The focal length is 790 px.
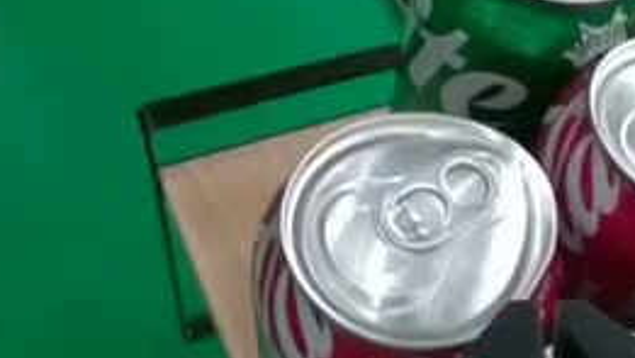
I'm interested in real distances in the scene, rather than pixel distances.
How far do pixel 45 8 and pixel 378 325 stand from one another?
17.89 inches

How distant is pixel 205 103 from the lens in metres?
0.277

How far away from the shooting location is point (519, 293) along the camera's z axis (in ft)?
0.475

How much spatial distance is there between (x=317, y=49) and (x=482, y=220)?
398 millimetres

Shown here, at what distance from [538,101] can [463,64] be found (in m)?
0.023

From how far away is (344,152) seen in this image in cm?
16.2

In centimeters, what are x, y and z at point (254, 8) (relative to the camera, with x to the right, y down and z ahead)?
(-3.8, -11.4, 55.3)

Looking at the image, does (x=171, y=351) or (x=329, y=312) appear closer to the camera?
(x=329, y=312)

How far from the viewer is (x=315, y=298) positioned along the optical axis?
14.5 cm

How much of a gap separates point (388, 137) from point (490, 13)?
0.057 m

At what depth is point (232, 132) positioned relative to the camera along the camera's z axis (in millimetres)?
317

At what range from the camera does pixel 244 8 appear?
552 mm

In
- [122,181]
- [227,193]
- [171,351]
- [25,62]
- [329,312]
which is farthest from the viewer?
[25,62]

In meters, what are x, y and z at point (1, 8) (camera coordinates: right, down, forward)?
(-0.188, -0.104, 0.537)

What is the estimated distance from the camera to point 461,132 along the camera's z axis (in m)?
0.164

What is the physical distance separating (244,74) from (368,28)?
0.307ft

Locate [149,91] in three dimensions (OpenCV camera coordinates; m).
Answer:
(-0.096, -0.052, 0.508)

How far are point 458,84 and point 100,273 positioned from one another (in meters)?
0.277

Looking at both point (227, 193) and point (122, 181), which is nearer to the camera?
point (227, 193)

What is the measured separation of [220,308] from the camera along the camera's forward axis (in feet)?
0.901

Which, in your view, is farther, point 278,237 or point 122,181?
point 122,181

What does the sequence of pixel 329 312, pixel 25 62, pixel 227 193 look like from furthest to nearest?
pixel 25 62, pixel 227 193, pixel 329 312

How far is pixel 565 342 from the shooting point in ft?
0.289
